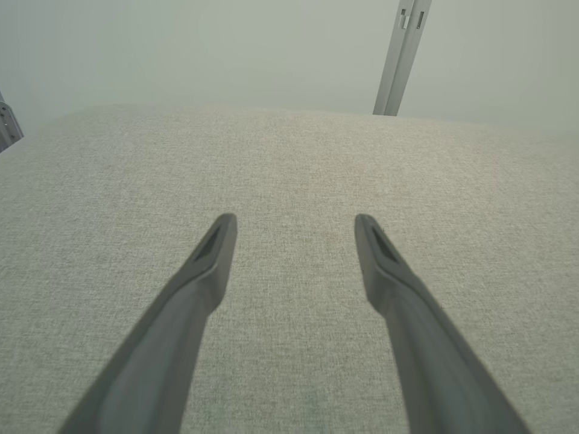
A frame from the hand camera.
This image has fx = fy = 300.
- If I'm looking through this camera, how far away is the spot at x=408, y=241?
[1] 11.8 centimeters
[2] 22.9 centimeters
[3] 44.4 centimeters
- 2
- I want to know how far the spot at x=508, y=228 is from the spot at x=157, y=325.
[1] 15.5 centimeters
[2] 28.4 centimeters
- 2
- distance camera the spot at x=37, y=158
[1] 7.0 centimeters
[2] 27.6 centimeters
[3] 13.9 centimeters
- 2
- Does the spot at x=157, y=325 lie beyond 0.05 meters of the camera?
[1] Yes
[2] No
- 1
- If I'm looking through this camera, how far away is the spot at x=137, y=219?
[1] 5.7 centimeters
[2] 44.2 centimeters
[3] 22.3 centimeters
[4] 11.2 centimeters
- 3
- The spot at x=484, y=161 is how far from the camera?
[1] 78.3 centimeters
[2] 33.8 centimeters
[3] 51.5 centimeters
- 2
